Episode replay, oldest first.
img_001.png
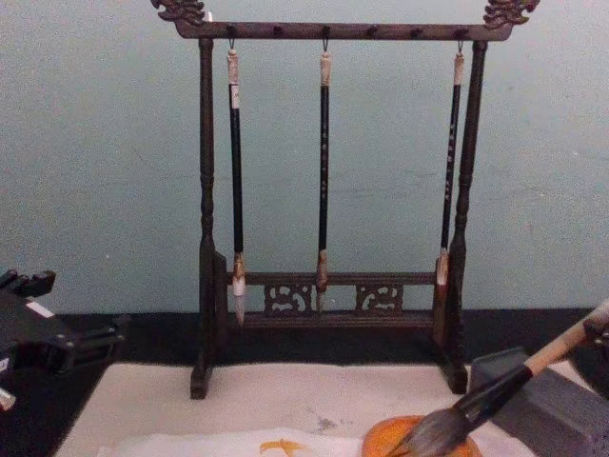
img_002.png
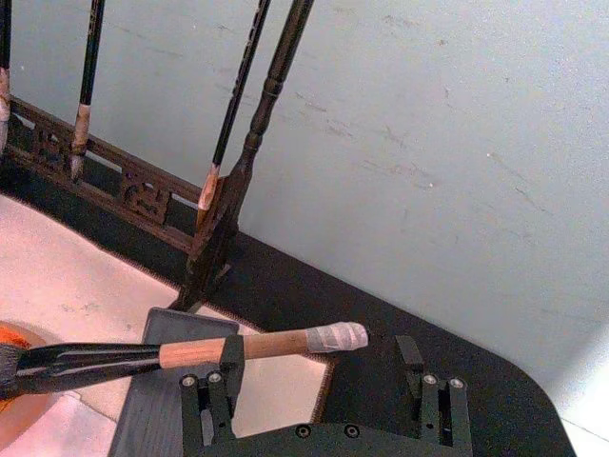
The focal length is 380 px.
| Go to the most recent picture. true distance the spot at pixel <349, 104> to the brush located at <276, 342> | 289 millimetres. |
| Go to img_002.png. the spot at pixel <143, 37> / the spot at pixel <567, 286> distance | 565 millimetres. |
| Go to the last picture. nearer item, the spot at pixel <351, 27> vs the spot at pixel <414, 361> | The spot at pixel <414, 361>. |
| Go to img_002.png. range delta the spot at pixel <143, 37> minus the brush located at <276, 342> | 238 millimetres. |
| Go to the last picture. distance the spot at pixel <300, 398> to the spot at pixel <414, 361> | 174 millimetres. |
